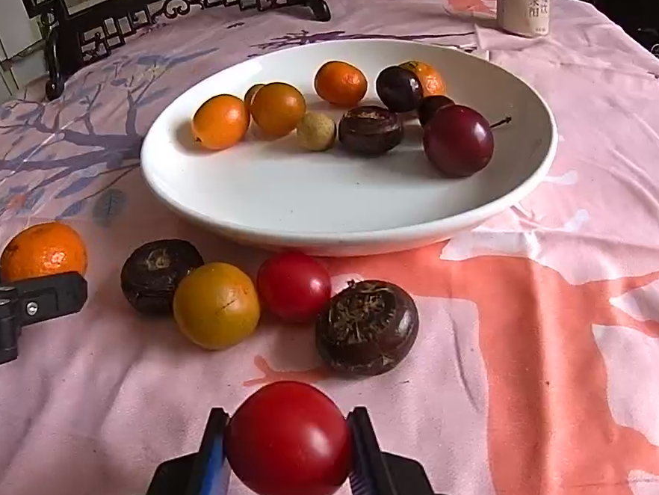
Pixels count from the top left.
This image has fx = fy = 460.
In the real world, how wide is the dark round fruit @ (366,328)?
=> About 4 cm
Tell which is farther away: the white plate or the pink cloth.
=> The white plate
